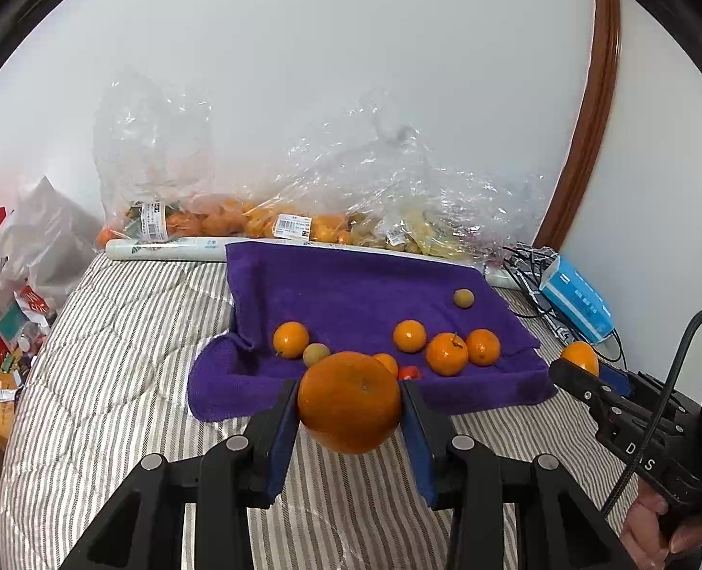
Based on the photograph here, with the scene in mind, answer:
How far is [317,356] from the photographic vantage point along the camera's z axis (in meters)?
0.25

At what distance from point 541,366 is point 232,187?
50.1 cm

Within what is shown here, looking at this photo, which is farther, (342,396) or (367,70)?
(367,70)

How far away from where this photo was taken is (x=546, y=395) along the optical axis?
277mm

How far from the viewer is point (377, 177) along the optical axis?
458 millimetres

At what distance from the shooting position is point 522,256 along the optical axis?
0.51 metres

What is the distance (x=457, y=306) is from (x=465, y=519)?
36.7 cm

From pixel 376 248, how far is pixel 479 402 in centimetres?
26.7

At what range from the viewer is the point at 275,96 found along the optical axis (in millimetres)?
391

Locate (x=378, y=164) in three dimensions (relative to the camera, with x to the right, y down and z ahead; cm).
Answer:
(4.4, -19.9, 45.6)

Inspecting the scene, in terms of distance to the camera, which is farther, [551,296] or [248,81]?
[551,296]

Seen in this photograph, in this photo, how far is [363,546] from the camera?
141mm

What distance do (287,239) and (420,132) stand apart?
309mm

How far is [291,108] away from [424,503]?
21.04 inches

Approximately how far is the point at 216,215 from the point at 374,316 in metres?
0.28

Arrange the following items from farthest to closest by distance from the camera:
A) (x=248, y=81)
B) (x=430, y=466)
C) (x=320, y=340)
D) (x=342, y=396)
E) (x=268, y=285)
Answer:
(x=248, y=81)
(x=268, y=285)
(x=320, y=340)
(x=342, y=396)
(x=430, y=466)

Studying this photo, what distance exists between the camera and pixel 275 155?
1.385 ft

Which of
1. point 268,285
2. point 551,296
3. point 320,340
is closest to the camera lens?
point 320,340

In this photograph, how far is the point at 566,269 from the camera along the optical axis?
41.0cm

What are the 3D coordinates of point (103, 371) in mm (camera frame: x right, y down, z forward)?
(-239, 76, 200)

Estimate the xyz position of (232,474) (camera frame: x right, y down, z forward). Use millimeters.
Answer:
(-31, 47, 59)

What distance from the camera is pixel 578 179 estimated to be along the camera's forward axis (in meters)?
0.55

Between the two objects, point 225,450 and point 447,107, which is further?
point 447,107
